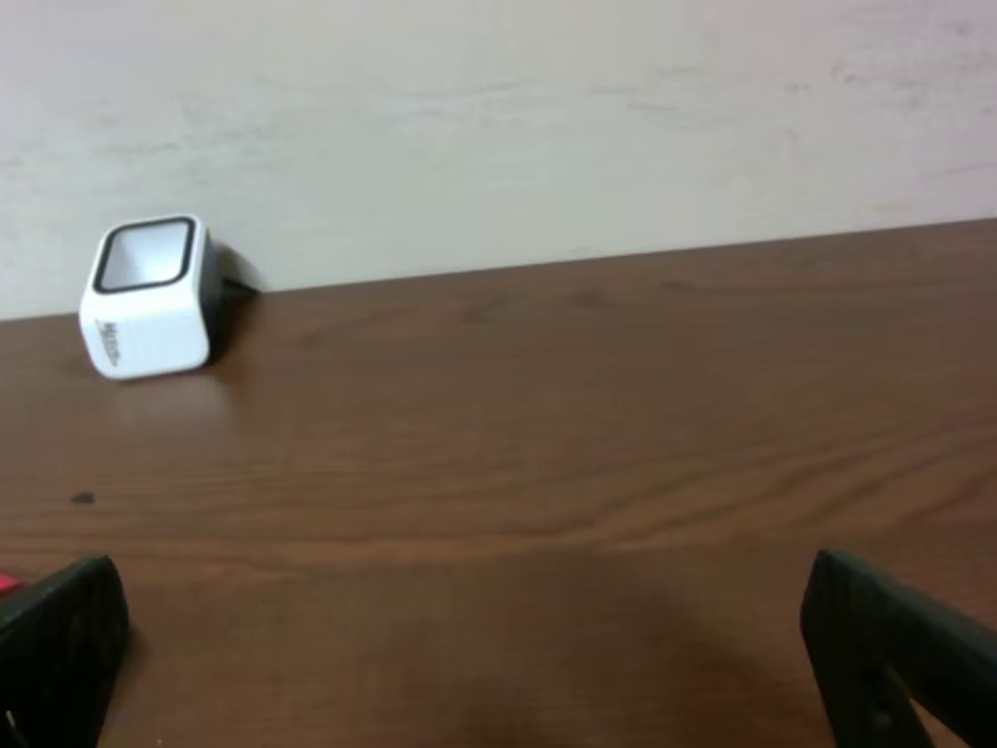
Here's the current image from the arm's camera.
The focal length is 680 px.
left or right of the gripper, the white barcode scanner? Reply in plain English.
The answer is left.

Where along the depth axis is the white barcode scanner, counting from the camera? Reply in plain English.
Approximately 480 millimeters.

